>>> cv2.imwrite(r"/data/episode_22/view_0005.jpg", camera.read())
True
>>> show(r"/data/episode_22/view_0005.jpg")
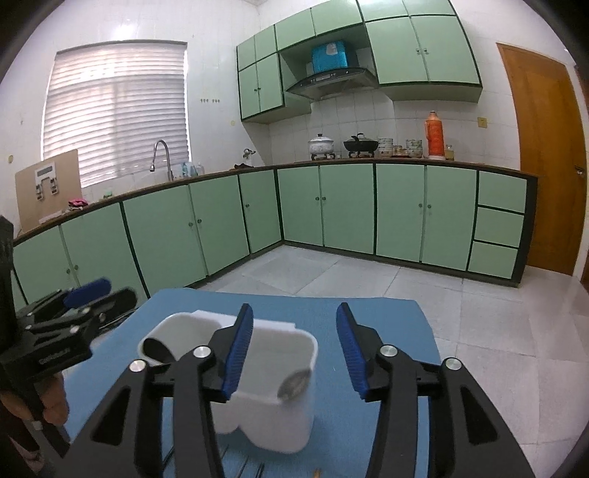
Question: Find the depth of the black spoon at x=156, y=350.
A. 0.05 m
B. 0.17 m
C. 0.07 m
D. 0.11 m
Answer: B.

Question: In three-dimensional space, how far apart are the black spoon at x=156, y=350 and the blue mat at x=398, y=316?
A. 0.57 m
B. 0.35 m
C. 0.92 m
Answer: B.

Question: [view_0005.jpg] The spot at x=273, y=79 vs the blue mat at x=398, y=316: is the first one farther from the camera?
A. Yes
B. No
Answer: A.

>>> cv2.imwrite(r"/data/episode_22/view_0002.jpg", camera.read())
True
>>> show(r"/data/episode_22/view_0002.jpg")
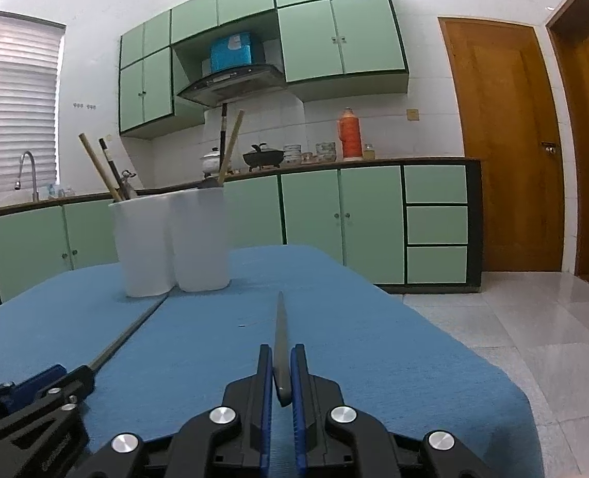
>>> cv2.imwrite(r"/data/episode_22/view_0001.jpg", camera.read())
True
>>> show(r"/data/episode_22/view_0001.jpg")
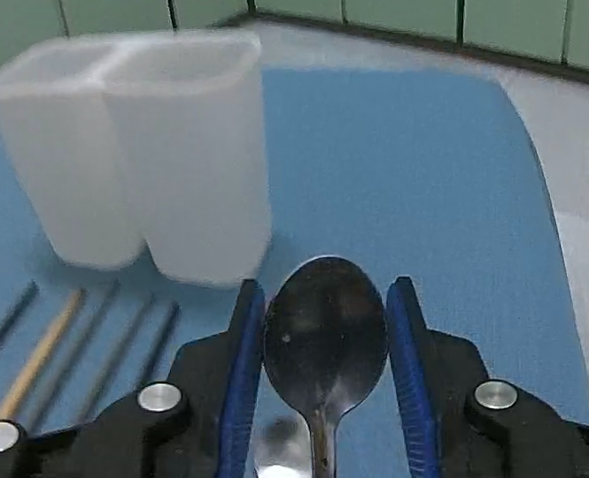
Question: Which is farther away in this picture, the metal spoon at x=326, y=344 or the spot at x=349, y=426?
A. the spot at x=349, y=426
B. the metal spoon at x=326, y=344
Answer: A.

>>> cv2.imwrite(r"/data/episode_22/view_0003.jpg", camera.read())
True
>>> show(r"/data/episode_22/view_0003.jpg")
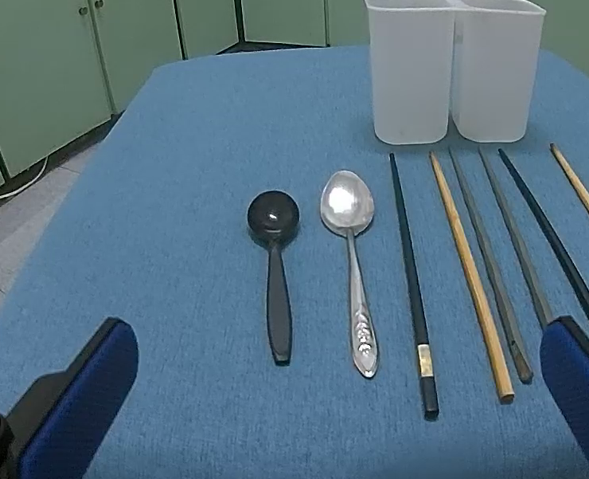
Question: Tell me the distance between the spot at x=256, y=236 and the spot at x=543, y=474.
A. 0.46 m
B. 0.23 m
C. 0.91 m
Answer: B.

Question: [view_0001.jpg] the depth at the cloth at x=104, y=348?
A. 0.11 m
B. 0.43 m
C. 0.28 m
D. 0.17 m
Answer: C.

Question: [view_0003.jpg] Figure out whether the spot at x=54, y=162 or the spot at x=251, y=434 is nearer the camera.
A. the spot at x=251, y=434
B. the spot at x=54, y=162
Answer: A.

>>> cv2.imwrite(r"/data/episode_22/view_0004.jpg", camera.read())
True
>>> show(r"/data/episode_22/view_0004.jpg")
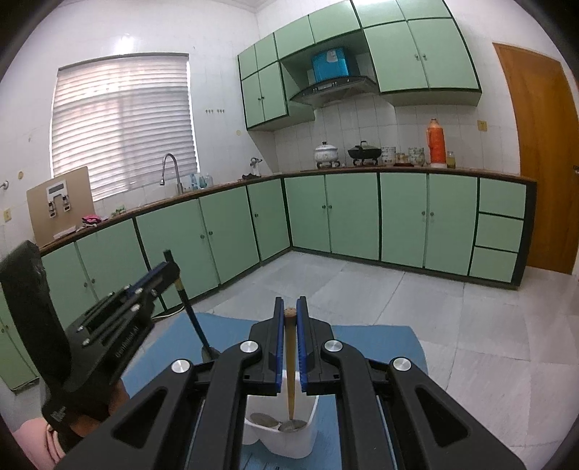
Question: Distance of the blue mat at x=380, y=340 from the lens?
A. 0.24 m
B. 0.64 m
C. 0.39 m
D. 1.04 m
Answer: C.

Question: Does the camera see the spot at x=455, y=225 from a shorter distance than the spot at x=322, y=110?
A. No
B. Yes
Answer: B.

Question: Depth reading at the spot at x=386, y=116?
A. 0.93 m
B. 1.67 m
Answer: B.

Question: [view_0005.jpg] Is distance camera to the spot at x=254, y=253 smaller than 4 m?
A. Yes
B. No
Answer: A.

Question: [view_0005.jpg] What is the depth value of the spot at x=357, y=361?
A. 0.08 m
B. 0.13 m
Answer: A.

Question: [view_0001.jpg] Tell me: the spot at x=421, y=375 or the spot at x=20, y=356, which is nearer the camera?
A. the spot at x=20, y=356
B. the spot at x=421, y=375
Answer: B.

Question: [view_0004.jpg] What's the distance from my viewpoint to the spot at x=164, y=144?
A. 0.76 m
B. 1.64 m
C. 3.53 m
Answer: B.

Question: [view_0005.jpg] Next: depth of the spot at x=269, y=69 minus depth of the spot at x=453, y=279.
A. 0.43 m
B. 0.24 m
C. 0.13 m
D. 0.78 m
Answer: A.

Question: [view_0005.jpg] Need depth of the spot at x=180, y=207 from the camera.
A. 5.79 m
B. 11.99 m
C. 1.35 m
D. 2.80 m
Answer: C.

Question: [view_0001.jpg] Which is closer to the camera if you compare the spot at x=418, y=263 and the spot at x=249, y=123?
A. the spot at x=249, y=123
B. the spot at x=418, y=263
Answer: A.

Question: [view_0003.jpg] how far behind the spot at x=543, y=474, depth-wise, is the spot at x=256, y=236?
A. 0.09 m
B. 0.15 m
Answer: B.

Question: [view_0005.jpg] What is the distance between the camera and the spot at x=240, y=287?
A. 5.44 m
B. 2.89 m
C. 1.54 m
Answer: C.

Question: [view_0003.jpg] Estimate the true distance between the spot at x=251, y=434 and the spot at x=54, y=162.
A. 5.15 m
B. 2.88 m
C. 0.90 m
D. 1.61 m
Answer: D.

